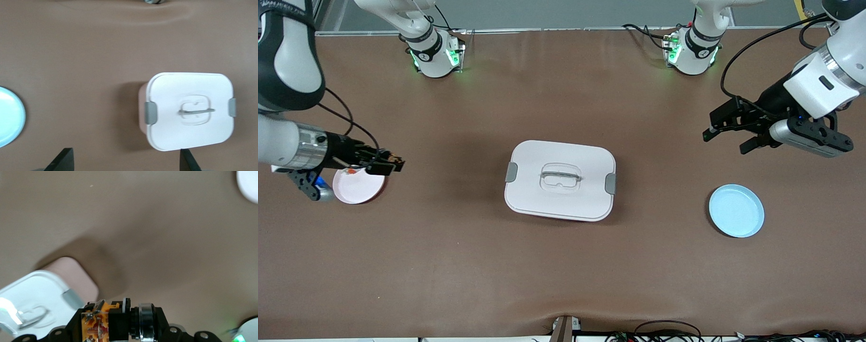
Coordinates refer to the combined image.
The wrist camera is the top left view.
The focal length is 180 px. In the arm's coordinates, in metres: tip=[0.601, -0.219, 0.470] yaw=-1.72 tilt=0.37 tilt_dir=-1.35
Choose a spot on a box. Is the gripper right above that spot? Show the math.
Box: pixel (188, 110)
Going straight down, the gripper lands at: (87, 115)
Offset right in the picture: about 0.296 m
Offset up in the picture: about 0.016 m
Picture right, in the arm's axes = (cos(yaw), sin(yaw)) = (cos(-1.72), sin(-1.72)) = (-0.149, -0.989)
Picture up, in the arm's axes = (-sin(yaw), cos(yaw)) = (0.989, -0.149)
Move = offset right * picture right + offset up * picture up = 0.296 * (-0.149, -0.989) + 0.016 * (0.989, -0.149) = (-0.028, -0.295) m
New position = tip + move = (0.601, -0.219) + (-0.028, -0.295) = (0.573, -0.514) m
Distance to move = sqrt((-0.028)^2 + (-0.295)^2) = 0.296 m
Lined up (within 0.02 m)? 0.296 >= 0.02, so no
